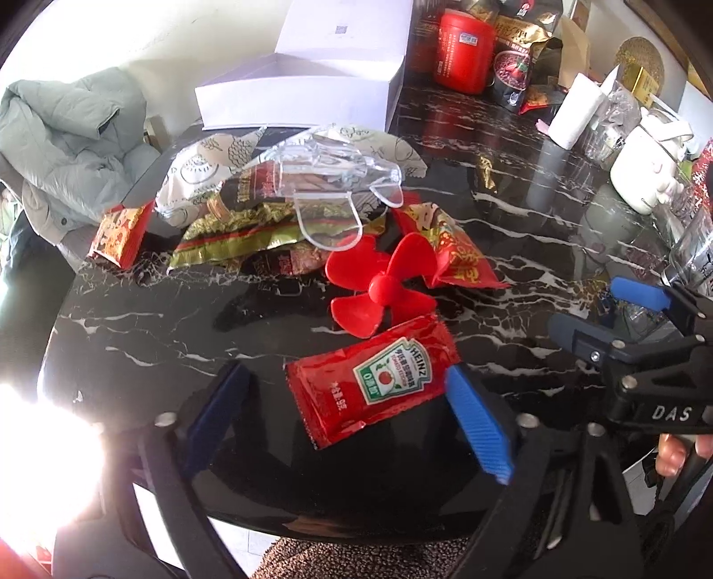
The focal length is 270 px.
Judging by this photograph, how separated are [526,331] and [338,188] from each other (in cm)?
12.7

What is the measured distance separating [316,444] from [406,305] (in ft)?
0.239

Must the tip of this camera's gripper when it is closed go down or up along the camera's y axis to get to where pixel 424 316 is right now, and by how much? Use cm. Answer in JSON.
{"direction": "up", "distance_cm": 2.0}

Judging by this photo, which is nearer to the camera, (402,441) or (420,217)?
(402,441)

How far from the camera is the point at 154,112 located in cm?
58.6

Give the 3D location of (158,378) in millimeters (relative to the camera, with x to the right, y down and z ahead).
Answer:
(-100, 49, 113)

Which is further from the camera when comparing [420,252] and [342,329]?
[342,329]

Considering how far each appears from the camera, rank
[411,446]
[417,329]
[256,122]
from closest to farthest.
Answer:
1. [411,446]
2. [417,329]
3. [256,122]

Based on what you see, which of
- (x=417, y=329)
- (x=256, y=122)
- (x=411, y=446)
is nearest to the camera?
(x=411, y=446)

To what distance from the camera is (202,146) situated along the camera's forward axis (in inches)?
5.79

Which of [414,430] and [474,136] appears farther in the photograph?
[474,136]

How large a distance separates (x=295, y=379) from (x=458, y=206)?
16.1 centimetres

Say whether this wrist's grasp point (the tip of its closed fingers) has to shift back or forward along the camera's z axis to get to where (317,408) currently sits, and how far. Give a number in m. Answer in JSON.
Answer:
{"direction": "back", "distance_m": 0.029}

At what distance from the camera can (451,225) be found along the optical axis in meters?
0.135

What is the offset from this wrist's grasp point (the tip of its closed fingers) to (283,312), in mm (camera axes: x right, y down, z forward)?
(-33, -21, 6)

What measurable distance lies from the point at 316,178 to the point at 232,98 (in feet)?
0.738

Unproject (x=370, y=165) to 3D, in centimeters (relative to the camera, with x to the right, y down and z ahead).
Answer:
(1.1, -5.7, 12.2)

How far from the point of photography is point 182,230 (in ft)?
0.554

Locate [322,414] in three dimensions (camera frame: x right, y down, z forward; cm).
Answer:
(-1.0, 5.2, 10.1)

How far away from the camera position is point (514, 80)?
30.3 cm

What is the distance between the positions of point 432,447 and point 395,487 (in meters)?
0.024

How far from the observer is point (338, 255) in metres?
0.109

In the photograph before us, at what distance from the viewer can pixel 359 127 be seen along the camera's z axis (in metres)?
0.148

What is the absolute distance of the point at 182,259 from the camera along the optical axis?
0.108 m

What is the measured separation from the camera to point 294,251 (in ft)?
0.427

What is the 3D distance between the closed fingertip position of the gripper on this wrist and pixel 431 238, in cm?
7.4

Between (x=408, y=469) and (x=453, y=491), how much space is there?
0.025 metres
